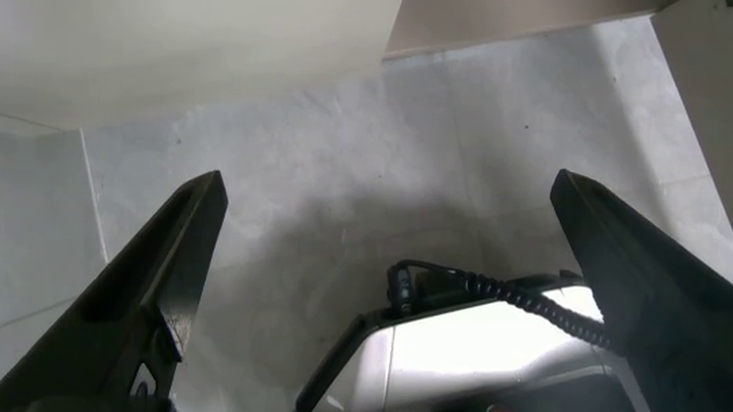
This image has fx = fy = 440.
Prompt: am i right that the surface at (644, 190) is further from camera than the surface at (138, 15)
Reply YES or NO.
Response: YES

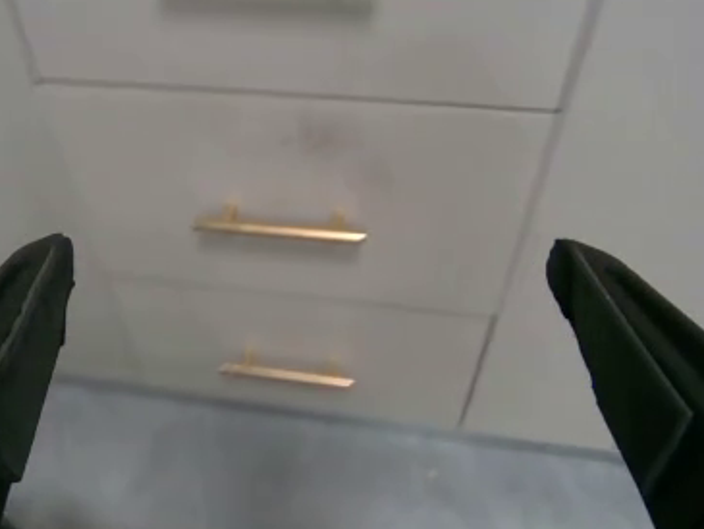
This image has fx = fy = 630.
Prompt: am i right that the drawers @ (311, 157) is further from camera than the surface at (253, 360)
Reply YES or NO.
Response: NO

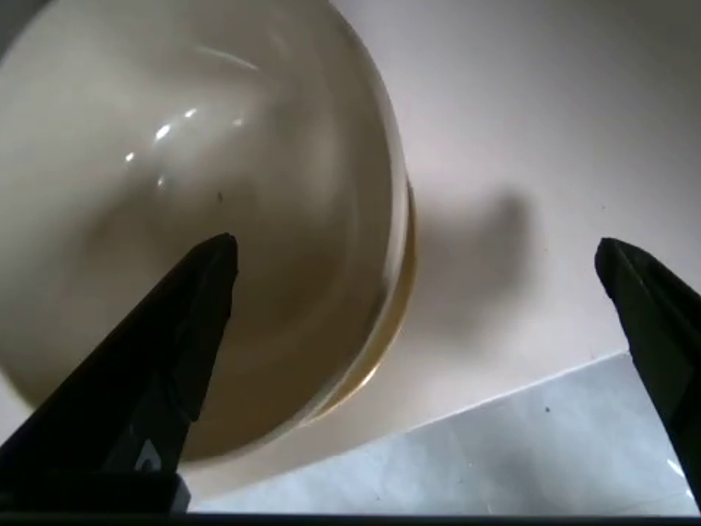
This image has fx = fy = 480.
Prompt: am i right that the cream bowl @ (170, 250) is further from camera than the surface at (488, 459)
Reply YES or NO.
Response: NO

